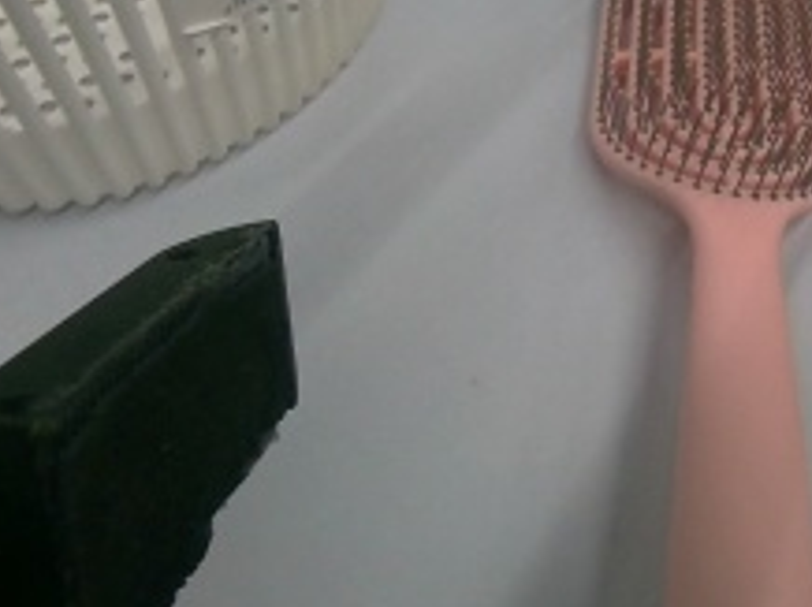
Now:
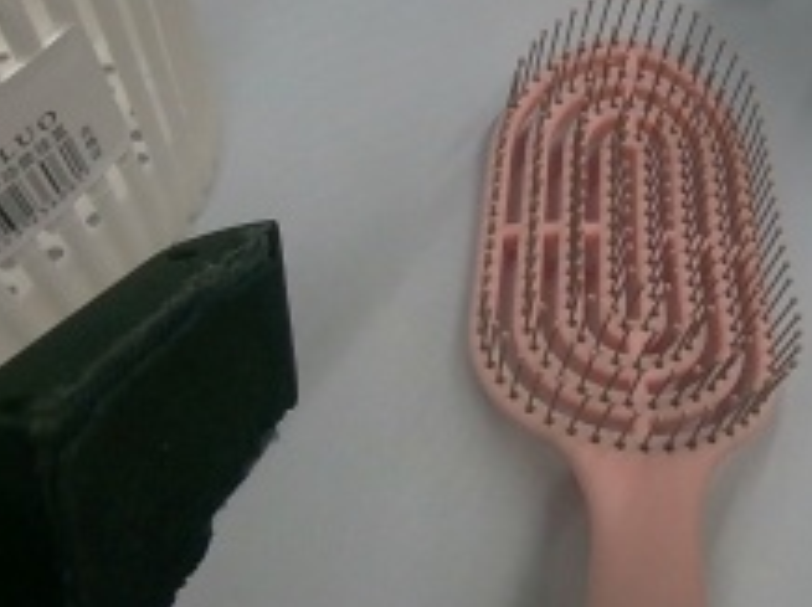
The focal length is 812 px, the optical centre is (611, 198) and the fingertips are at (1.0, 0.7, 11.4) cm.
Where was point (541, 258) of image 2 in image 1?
[649, 73]
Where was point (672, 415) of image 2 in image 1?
[756, 179]
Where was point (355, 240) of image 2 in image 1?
[491, 60]
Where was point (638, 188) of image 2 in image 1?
[729, 29]
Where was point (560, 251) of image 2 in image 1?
[665, 69]
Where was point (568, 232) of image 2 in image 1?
[671, 56]
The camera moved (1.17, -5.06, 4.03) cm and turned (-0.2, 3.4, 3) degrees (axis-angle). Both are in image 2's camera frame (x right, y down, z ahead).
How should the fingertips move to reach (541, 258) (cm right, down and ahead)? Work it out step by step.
In image 1: (649, 73)
Lens distortion: small
Without the rotation = (649, 73) rotated by (0.2, -3.4, -3) degrees = (594, 70)
Parallax in y = 70 − 258 = -188 px
Pixels from centre = 70 − 198 = -128 px
Depth = (focal length × move down − pixels from centre × move ahead) / parallax = (812 × (-5.06) − (-128) × 4.03) / (-188) = (-4108.72 − (-515.84)) / (-188) = -3592.88 / (-188) = 19.1 cm
Right of the camera = (x − centre x) × depth / focal length = (541 − 611) × 19.1 / 812 = -1.6 cm
Down from the camera = (y − centre y) × depth / focal length = (258 − 198) × 19.1 / 812 = 1.4 cm
From the fingertips = (right, down, depth) − fingertips = (-1.6, 1.4, 19.1) − (1.0, 0.7, 11.4) = (-2.6, 0.7, 7.7) cm
Would closing now pinch that exact spot? no
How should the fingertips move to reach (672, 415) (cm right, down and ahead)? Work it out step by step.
In image 1: (756, 179)
Lens distortion: small
Without the rotation = (756, 179) rotated by (0.2, -3.4, -3) degrees = (706, 170)
Parallax in y = 170 − 415 = -245 px
Pixels from centre = 170 − 198 = -28 px
Depth = (focal length × move down − pixels from centre × move ahead) / parallax = (812 × (-5.06) − (-28) × 4.03) / (-245) = (-4108.72 − (-112.84)) / (-245) = -3995.88 / (-245) = 16.3 cm
Right of the camera = (x − centre x) × depth / focal length = (672 − 611) × 16.3 / 812 = 1.2 cm
Down from the camera = (y − centre y) × depth / focal length = (415 − 198) × 16.3 / 812 = 4.4 cm
From the fingertips = (right, down, depth) − fingertips = (1.2, 4.4, 16.3) − (1.0, 0.7, 11.4) = (0.2, 3.7, 4.9) cm
Would closing now pinch that exact spot? no
